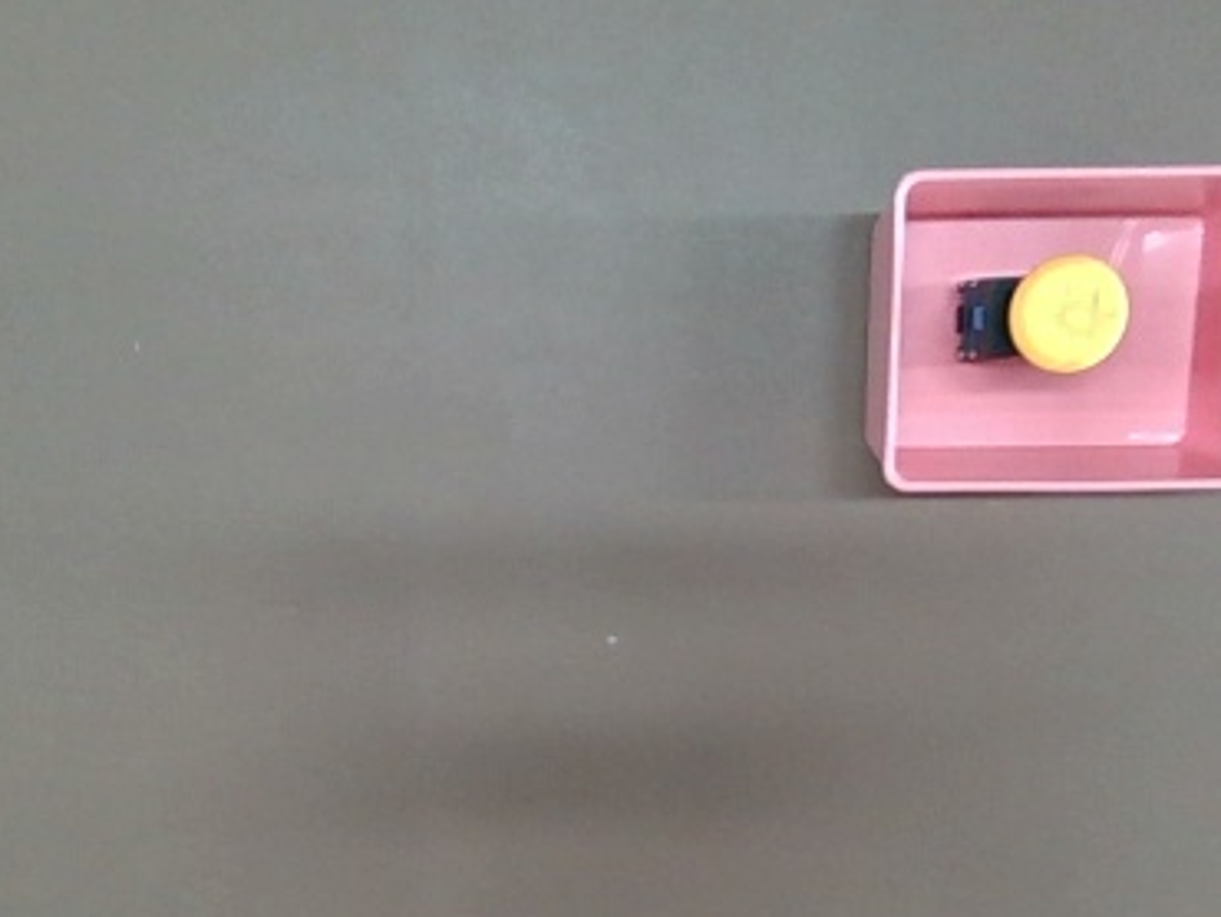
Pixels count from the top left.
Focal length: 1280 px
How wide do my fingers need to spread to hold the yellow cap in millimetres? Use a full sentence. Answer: The yellow cap has a width of 39 millimeters.
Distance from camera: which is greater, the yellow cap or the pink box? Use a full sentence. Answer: Of the yellow cap and the pink box, the one with the larger depth is the pink box.
